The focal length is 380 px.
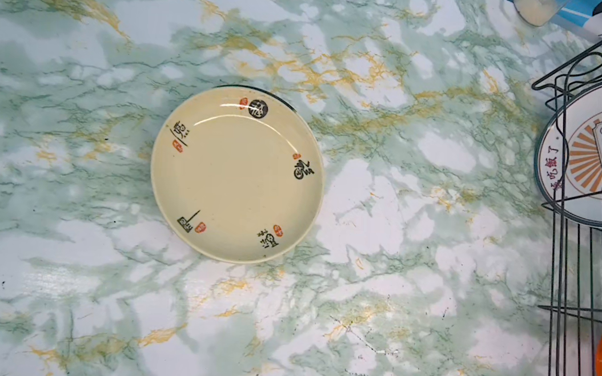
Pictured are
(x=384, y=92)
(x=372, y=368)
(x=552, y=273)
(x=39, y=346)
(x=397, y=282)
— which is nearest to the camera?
(x=39, y=346)

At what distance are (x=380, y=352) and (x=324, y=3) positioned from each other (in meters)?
0.362

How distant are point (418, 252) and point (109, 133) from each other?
0.323m

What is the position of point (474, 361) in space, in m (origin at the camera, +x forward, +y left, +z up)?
(0.415, -0.201, -0.187)

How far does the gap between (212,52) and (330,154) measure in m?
0.150

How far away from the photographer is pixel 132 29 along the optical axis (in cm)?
36.6

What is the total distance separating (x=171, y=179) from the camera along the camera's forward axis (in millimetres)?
337

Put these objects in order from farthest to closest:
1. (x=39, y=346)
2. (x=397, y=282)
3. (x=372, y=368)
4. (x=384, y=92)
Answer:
1. (x=384, y=92)
2. (x=397, y=282)
3. (x=372, y=368)
4. (x=39, y=346)

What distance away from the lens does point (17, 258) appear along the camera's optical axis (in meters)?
0.303

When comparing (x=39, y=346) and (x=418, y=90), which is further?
(x=418, y=90)

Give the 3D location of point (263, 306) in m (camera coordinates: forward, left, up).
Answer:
(0.354, 0.033, -0.103)

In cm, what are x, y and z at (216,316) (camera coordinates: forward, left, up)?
(33.9, 7.2, -10.7)

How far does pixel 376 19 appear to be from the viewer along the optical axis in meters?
0.464

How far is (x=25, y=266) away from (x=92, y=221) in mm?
53

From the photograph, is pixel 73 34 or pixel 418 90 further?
pixel 418 90

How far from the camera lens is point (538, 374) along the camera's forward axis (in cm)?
44.1

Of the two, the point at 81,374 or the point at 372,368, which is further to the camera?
the point at 372,368

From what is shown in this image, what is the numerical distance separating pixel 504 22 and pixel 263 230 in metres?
0.455

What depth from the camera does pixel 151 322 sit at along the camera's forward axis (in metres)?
0.322

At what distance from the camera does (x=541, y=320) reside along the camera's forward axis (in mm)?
459

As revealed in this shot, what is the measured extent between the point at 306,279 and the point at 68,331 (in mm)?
198

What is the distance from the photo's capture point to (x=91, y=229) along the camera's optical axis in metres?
0.323

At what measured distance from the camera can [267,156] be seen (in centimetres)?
37.5
